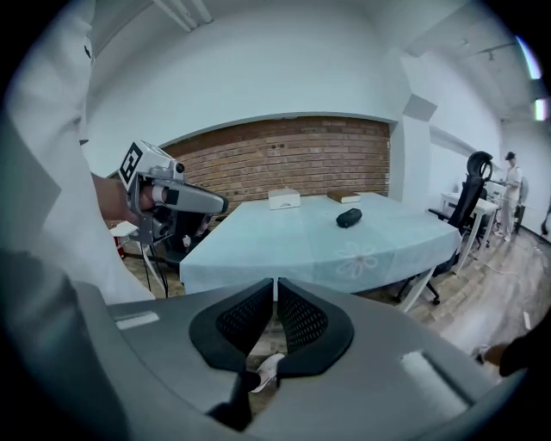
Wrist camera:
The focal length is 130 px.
Determine whether pixel (225,173) is located at a distance greater than 200 cm from the camera. Write 1 for yes and 0 for no.
0
Camera-to-pixel (339,195) range?
86 cm
Distance from camera to the brick wall @ (284,164): does it exceed 200 cm? Write 1 for yes and 0 for no.
0
Please compare pixel (216,185) and pixel (207,114) and say which is nearer to the camera.
pixel (207,114)
Please verify whether the lens is less than 140 cm from pixel (277,95). Write 1 for yes and 0 for no.
1
Estimate depth: pixel (292,170).
108 cm
Pixel (195,163) — depth?
108 cm
